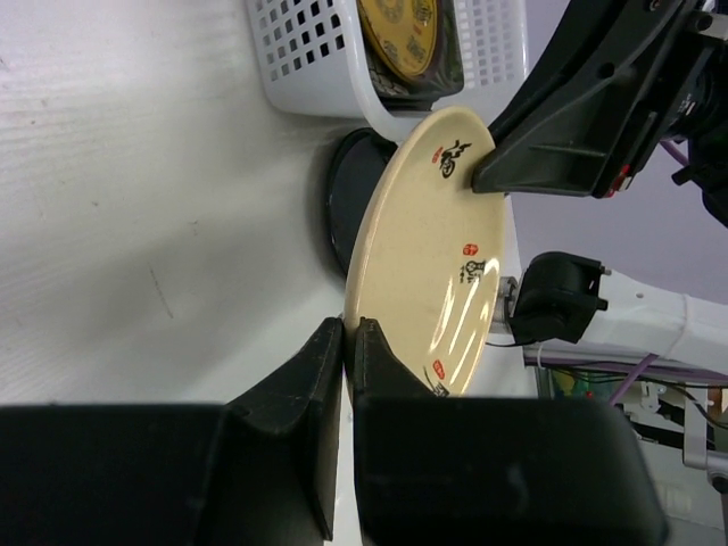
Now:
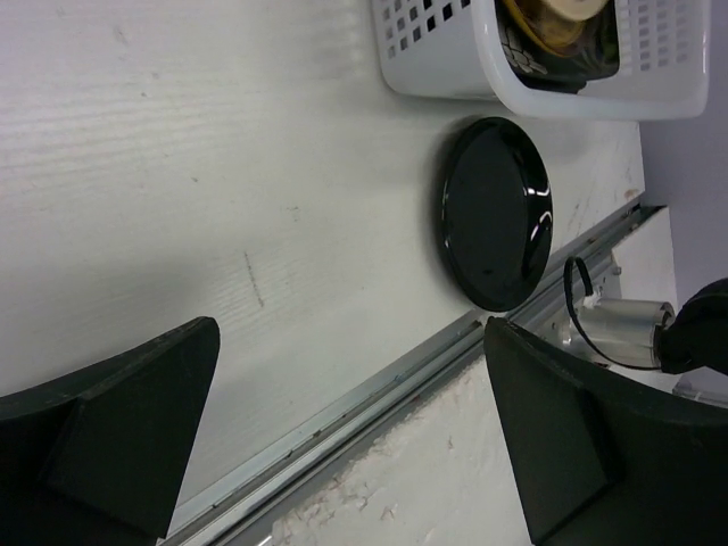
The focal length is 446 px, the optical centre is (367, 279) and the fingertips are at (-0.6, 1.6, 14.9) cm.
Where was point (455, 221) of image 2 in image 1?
[339, 223]
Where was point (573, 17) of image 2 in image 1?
[421, 49]
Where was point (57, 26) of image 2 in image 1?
out of view
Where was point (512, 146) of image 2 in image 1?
[383, 153]
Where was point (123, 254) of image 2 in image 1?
[32, 281]
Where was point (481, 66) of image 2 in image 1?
[355, 96]
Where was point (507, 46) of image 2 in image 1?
[375, 70]
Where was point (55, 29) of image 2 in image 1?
out of view
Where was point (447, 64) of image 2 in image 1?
[326, 93]
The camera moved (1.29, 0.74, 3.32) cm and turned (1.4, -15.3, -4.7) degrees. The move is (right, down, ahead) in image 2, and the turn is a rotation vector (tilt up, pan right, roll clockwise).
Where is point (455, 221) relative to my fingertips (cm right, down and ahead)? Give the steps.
Same point in image 1: (339, 223)
Lens distortion: small
Without the rotation = (339, 223) rotated by (-1.4, 15.3, 4.7) degrees = (464, 236)
Shift in y = 236 − 221 = 15 px
Pixels from centre = 236 − 279 = -43 px
Depth = (focal length × move down − pixels from centre × move ahead) / shift = (446 × 0.74 − (-43) × 3.32) / 15 = (330.04 − (-142.76)) / 15 = 472.8 / 15 = 31.5 cm
Right of the camera = (x − centre x) × depth / focal length = (455 − 367) × 31.5 / 446 = 6.2 cm
Down from the camera = (y − centre y) × depth / focal length = (221 − 279) × 31.5 / 446 = -4.1 cm
Offset = (right, down, depth) − fingertips = (6.2, -4.1, 31.5) − (-0.6, 1.6, 14.9) = (6.8, -5.7, 16.6) cm
Between the fingers? no
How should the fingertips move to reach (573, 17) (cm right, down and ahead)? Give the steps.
Same point in image 1: (421, 49)
Lens distortion: small
Without the rotation = (421, 49) rotated by (-1.4, 15.3, 4.7) degrees = (568, 56)
Shift in y = 56 − 17 = 39 px
Pixels from centre = 56 − 279 = -223 px
Depth = (focal length × move down − pixels from centre × move ahead) / shift = (446 × 0.74 − (-223) × 3.32) / 39 = (330.04 − (-740.36)) / 39 = 1070.4 / 39 = 27.4 cm
Right of the camera ≈ 12.9 cm
Down from the camera ≈ -16.3 cm
Offset = (right, down, depth) − fingertips = (12.9, -16.3, 27.4) − (-0.6, 1.6, 14.9) = (13.5, -17.9, 12.5) cm
Between the fingers? no
